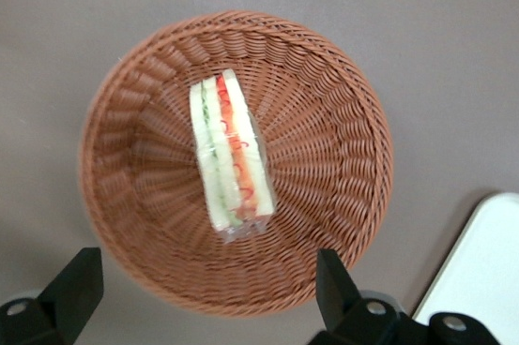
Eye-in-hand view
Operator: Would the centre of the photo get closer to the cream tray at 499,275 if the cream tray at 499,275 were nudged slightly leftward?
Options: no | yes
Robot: yes
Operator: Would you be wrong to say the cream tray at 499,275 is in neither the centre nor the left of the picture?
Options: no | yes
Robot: no
